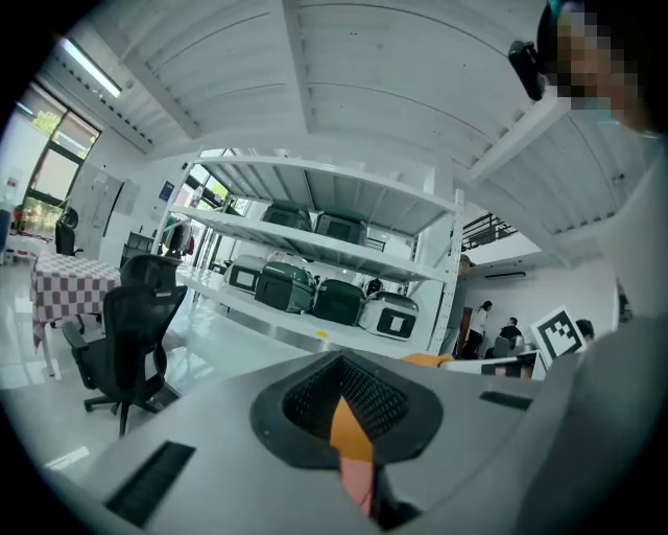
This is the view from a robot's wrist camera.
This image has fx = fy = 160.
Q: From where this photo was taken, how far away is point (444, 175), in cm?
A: The camera is 122.9 cm from point (444, 175).
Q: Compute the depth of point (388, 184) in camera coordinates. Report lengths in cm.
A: It's roughly 76.6 cm from the lens.
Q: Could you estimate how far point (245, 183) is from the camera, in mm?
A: I'd say 1147 mm.
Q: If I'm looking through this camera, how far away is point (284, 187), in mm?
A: 1117 mm.
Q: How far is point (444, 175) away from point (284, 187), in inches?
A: Approximately 59.1 in.
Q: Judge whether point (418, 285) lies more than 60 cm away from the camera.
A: yep
